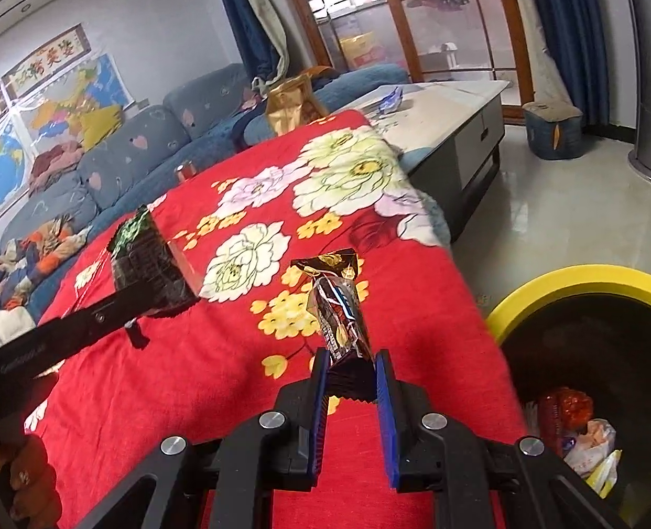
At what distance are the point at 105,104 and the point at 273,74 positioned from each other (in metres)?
1.537

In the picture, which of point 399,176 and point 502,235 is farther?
point 502,235

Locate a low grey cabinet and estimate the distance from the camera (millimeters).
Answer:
(459, 133), 872 millimeters

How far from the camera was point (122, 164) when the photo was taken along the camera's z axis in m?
2.083

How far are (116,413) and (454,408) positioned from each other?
28.2cm

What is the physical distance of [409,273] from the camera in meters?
0.226

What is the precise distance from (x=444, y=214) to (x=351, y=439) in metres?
0.886

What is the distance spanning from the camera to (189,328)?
0.277 metres

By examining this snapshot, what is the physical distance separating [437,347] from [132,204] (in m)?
2.128

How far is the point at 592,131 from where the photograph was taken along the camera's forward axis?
1.225 m

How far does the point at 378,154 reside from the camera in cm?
39.3

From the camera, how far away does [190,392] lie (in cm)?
21.8

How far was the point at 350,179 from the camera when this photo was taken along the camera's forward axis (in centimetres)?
35.1

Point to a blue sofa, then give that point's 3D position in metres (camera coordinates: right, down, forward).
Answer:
(144,143), at (-1.473, -0.980, 2.177)

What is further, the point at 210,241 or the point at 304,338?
the point at 210,241

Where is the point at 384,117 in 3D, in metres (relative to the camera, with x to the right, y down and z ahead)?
(0.197, -0.519, 1.031)

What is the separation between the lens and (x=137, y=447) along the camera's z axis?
0.191m

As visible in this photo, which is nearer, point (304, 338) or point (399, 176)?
point (304, 338)

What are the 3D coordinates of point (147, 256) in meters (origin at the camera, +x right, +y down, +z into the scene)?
(-0.108, -0.006, 0.173)
